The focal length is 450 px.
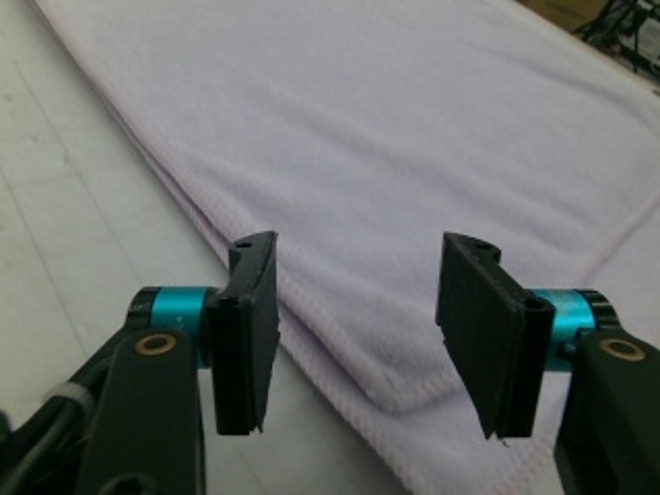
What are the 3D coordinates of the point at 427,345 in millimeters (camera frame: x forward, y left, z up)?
(142, -31, -31)

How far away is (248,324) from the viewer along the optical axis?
0.071m

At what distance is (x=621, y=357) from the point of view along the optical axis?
2.62 inches

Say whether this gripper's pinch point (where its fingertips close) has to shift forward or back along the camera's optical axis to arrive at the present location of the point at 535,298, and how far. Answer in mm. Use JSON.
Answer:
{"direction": "back", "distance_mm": 40}

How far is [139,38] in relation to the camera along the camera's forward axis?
21.3 cm

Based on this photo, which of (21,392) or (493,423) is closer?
(493,423)

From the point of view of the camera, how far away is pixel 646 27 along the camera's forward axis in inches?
106.26

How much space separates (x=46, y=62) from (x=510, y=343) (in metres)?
0.202

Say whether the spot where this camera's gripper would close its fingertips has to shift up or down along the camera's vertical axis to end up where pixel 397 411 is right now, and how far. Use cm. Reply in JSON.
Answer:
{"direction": "down", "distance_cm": 3.8}

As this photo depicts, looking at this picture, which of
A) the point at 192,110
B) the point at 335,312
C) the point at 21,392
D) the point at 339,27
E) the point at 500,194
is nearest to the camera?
the point at 21,392

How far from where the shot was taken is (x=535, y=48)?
377 mm

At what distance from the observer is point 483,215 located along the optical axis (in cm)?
19.9

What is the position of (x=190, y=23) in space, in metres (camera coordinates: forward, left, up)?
(0.236, 0.075, 0.120)

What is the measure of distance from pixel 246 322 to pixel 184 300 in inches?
0.55

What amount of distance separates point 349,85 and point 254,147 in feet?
0.282

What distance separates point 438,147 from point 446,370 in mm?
126

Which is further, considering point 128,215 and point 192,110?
point 192,110

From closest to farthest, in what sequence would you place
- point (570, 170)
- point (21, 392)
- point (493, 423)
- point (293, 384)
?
point (493, 423)
point (21, 392)
point (293, 384)
point (570, 170)

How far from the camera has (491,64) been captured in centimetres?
32.6

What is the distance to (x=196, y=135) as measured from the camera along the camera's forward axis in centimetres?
17.7

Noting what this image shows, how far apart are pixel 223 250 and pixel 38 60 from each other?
122 mm

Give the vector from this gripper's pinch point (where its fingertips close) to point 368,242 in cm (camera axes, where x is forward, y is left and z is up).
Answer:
(5.3, -0.8, 0.9)

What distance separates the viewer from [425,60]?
0.968 feet

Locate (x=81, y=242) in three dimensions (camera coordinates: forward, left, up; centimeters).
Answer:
(12.9, 7.3, 0.2)

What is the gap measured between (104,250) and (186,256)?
2.4 centimetres

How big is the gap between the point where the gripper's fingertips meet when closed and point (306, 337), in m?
0.028

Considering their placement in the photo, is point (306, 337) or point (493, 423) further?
point (306, 337)
